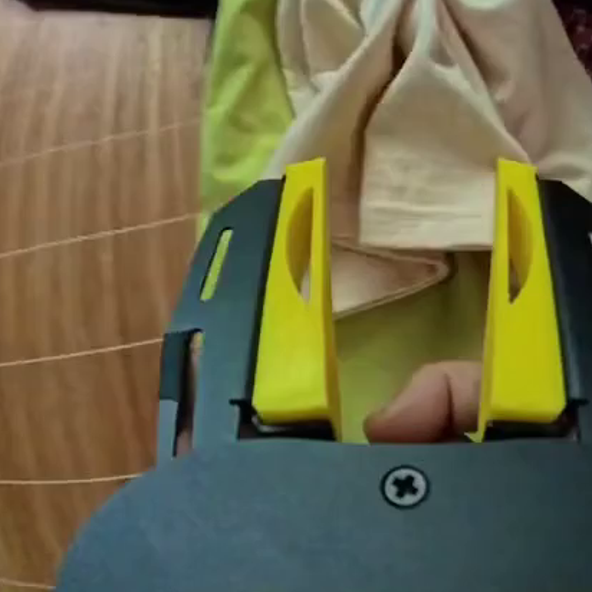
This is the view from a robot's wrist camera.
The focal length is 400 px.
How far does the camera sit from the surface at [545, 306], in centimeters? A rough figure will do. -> 7 cm
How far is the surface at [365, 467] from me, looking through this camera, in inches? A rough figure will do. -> 2 in
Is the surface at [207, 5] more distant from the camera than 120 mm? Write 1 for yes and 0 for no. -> 1
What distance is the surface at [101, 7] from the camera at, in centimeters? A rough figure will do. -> 23 cm
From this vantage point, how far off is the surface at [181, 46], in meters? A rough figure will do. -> 0.22 m
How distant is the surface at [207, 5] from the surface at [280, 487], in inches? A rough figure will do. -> 11 in
